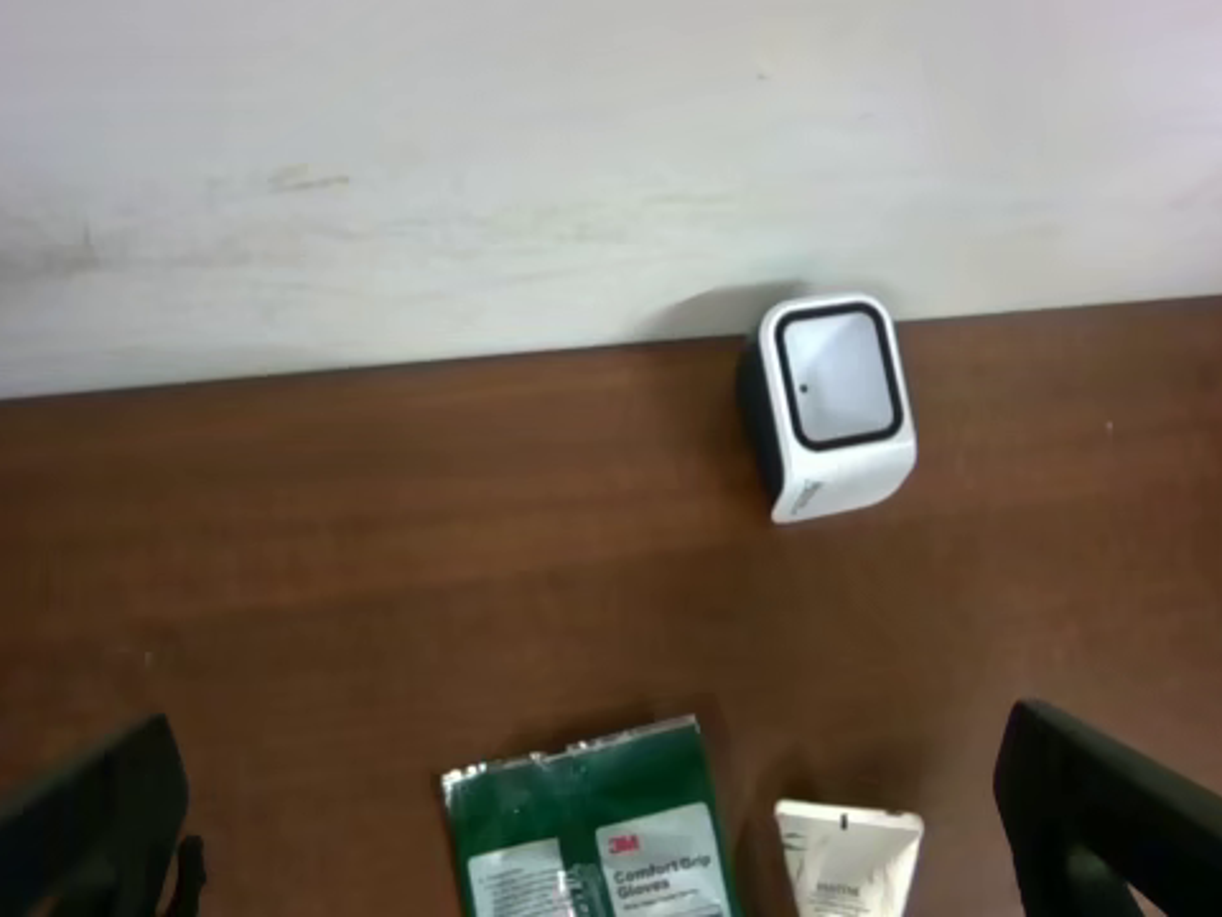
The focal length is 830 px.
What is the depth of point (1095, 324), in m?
0.641
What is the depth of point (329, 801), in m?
0.441
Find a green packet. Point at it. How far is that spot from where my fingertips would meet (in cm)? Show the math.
Where the fingertips would meet: at (590, 755), depth ≈ 9.5 cm
Green packet: at (584, 824), depth ≈ 43.6 cm
Ahead = object depth - fingertip depth = 43.6 - 9.5 = 34.1 cm
Right of the fingertips ≈ -0.7 cm
Down from the fingertips ≈ 15.8 cm
Distance = √(ahead² + right² + down²) = √(34.1² + (-0.7)² + 15.8²) = 37.6 cm
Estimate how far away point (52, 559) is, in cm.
47.2
